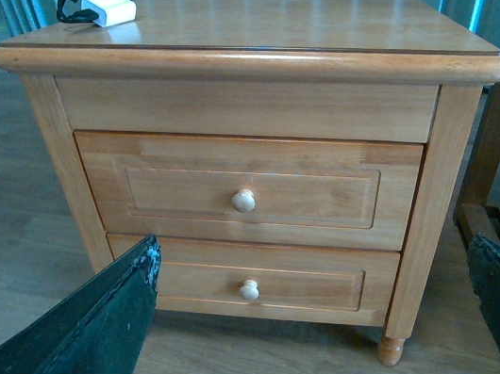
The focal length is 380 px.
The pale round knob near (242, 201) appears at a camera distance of 402 millimeters.
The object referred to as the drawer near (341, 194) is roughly 361 millimeters long.
